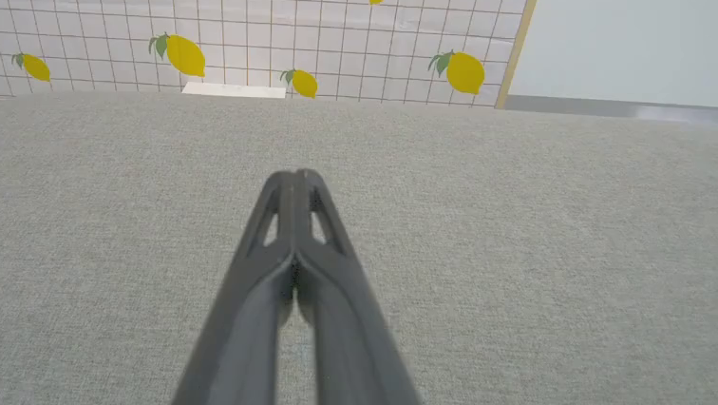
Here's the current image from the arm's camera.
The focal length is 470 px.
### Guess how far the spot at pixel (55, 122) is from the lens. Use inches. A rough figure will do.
Around 16 inches

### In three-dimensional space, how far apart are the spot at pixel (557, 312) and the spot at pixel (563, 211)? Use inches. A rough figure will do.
Around 4 inches

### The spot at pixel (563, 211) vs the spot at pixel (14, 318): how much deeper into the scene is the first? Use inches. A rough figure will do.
Around 5 inches

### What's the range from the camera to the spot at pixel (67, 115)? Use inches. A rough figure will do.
Around 16 inches

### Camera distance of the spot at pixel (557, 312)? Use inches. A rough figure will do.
Around 11 inches

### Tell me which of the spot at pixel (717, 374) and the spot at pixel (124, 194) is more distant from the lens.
The spot at pixel (124, 194)

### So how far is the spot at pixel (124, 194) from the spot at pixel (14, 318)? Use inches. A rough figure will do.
Around 4 inches

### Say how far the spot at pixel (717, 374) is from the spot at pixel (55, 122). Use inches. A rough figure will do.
Around 20 inches

